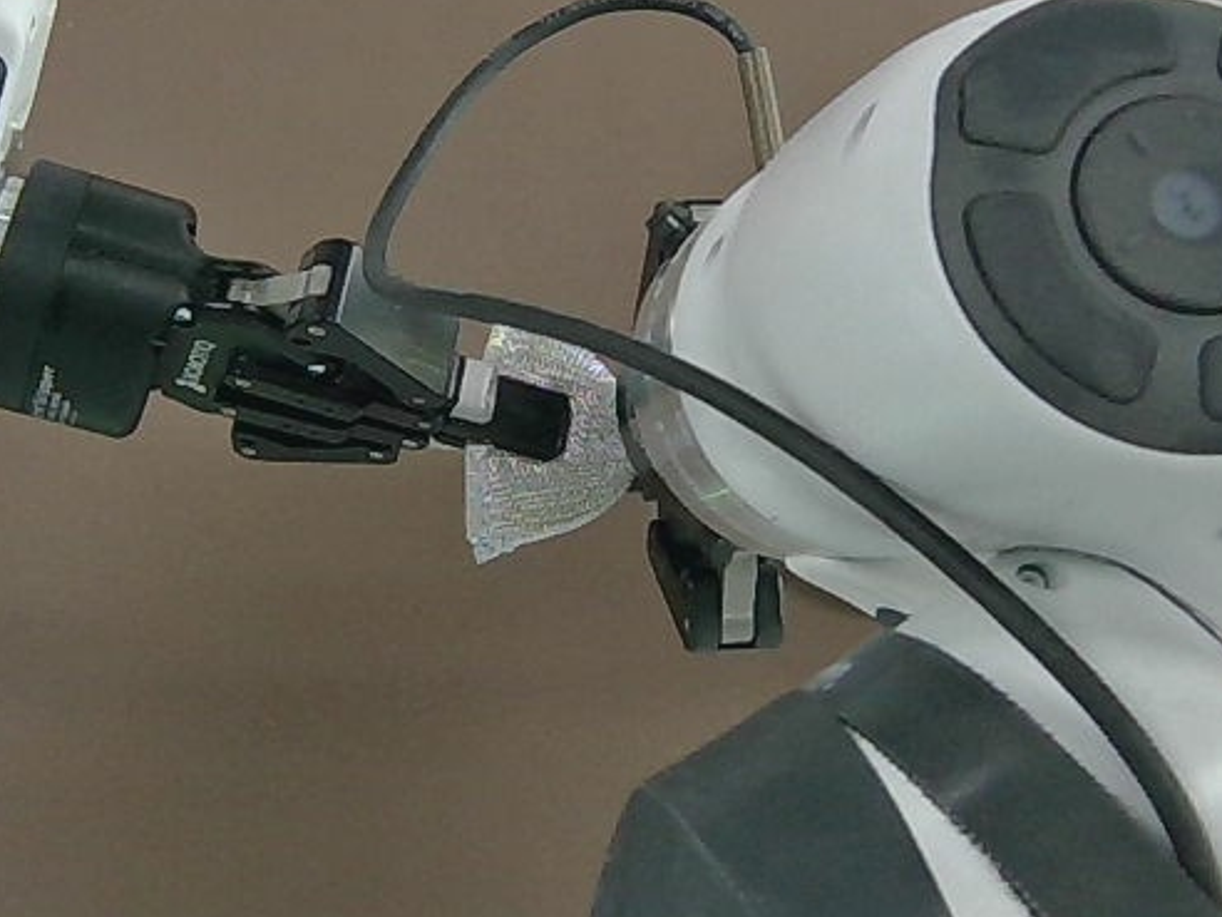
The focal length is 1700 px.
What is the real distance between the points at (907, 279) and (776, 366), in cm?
4.6
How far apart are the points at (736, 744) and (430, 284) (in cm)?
58.8
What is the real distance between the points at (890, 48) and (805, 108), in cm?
5.5
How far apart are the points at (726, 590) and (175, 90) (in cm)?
50.4
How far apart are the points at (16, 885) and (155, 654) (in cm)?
12.8
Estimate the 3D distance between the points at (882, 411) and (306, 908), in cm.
64.9
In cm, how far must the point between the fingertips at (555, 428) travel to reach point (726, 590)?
9.1
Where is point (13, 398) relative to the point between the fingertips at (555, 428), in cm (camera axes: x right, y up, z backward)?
-15.7, 1.2, 5.2
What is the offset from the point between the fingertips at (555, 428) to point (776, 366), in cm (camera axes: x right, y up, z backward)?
3.5, 2.9, 26.0
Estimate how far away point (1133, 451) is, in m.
0.226
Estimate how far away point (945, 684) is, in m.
0.273
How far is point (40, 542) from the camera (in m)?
0.846
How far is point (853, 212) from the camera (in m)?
0.252
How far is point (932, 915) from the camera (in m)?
0.245
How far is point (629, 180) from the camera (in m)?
0.870
